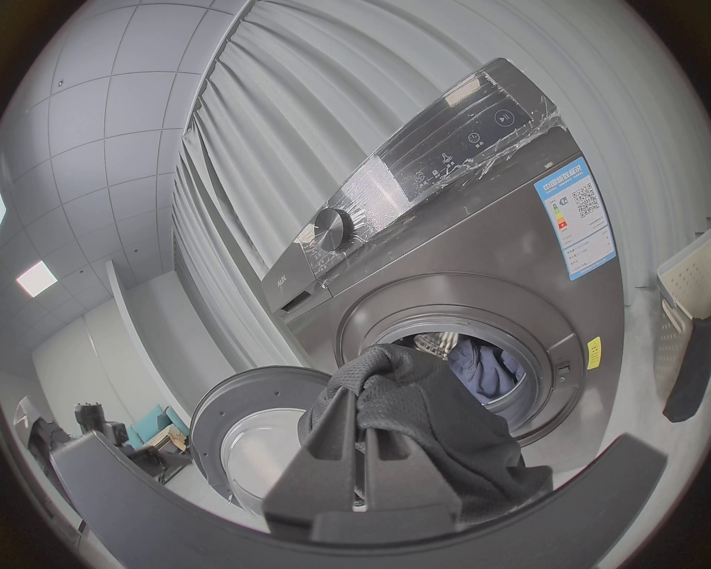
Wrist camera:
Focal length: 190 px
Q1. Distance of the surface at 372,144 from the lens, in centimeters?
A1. 69.1cm

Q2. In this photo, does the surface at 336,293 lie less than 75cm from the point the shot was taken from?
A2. yes

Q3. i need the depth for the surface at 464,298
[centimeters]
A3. 22.1cm

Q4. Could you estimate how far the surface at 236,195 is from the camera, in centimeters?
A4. 115.1cm

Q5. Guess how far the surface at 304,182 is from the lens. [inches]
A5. 34.0in

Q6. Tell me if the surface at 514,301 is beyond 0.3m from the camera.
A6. no

